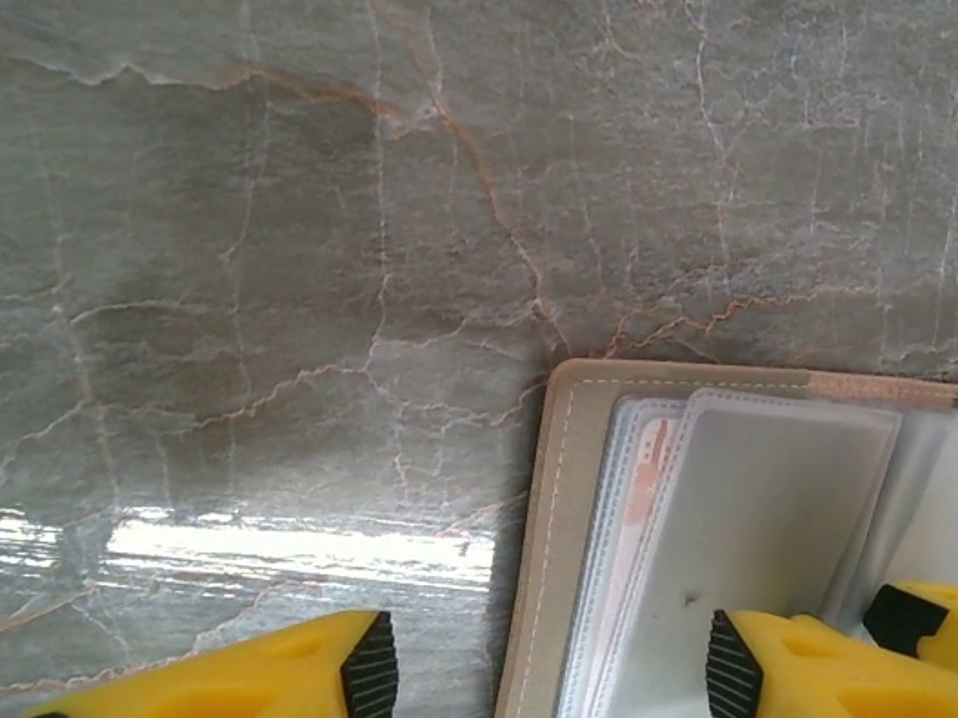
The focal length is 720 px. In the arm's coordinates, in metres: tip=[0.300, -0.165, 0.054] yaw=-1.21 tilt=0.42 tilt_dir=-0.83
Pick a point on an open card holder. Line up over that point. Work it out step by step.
Open card holder: at (560, 488)
Spot straight below the gripper: (463, 504)
Gap right in the picture ≈ 0.019 m
Gap up in the picture ≈ 0.000 m
Picture right, in the arm's axes = (cos(yaw), sin(yaw)) = (cos(-1.21), sin(-1.21)) = (0.353, -0.936)
Picture up, in the arm's axes = (-sin(yaw), cos(yaw)) = (0.936, 0.353)
Move = gap right × picture right + gap up × picture up = 0.019 × (0.353, -0.936) + 0.000 × (0.936, 0.353) = (0.007, -0.018) m
Target = tip + move = (0.300, -0.165) + (0.007, -0.018) = (0.307, -0.183) m
Length of the move = √(0.007² + (-0.018)²) = 0.019 m
Lined up to begin with (within 0.02 m)? 0.019 < 0.02, so yes
